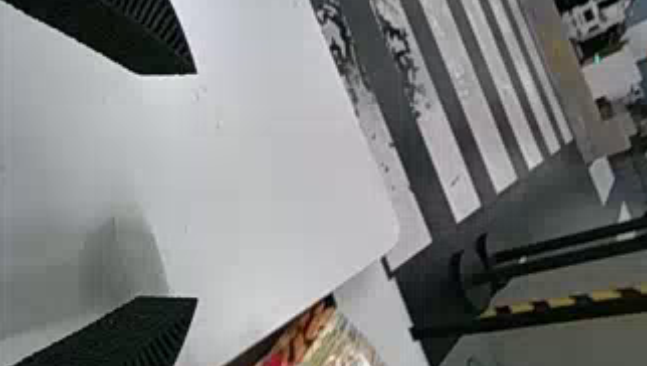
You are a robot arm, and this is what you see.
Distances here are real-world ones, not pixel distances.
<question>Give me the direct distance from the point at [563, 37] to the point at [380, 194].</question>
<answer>7.68 metres.</answer>
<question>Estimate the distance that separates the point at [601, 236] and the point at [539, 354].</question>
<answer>0.69 metres.</answer>
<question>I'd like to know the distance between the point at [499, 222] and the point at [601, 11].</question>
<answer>7.09 metres.</answer>
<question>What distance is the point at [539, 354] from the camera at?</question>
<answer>2.06 metres.</answer>
